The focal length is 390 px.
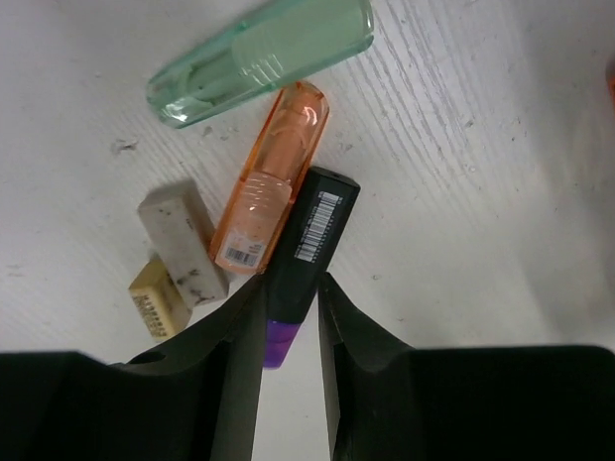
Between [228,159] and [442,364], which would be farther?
[228,159]

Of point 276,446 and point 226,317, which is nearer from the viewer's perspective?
point 226,317

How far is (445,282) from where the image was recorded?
20.0cm

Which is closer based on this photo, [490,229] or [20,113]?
[20,113]

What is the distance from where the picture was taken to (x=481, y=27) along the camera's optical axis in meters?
0.144

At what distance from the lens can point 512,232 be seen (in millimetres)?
187

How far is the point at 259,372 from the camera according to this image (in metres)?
0.125

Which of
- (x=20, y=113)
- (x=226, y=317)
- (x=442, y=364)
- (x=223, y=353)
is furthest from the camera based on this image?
(x=20, y=113)

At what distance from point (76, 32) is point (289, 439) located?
9.76 inches

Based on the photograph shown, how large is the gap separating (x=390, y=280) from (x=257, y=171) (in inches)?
3.49

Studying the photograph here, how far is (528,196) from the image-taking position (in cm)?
17.9

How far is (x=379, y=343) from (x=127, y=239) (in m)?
0.139

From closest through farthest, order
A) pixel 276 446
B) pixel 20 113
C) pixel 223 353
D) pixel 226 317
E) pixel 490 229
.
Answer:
pixel 223 353, pixel 226 317, pixel 20 113, pixel 490 229, pixel 276 446

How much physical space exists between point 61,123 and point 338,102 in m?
0.110

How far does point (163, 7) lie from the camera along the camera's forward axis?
0.136m

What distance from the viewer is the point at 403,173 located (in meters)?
0.170

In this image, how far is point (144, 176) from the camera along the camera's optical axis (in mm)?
165

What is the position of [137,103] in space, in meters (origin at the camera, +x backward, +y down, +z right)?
(-0.151, -0.049, -0.066)

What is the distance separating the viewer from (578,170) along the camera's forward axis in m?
0.173

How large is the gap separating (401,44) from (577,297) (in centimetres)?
16.6

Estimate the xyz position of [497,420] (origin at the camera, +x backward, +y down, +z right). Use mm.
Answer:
(-30, 15, 15)

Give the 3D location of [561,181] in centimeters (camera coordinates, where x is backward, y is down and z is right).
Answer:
(-17.6, -2.2, 11.5)

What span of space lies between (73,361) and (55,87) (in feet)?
0.492
